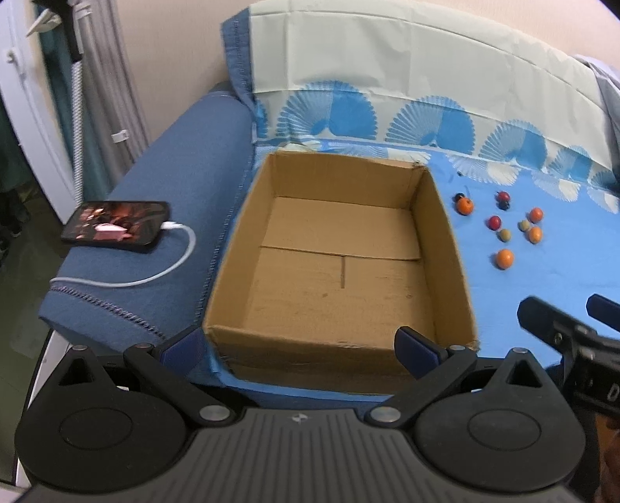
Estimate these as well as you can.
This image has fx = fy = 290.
Operator: Could you work out the distance between the phone near (116, 226) and the open cardboard box near (447, 247)?
Robot: 43.3 cm
Operator: Estimate the distance between the camera and the phone near (116, 226).
Robot: 30.2 cm
Operator: Could you estimate how far the open cardboard box near (447, 247) is from the camera?
Robot: 37.0 cm
Operator: What's the camera depth reading for pixel (269, 219)?
Robot: 51.3 cm
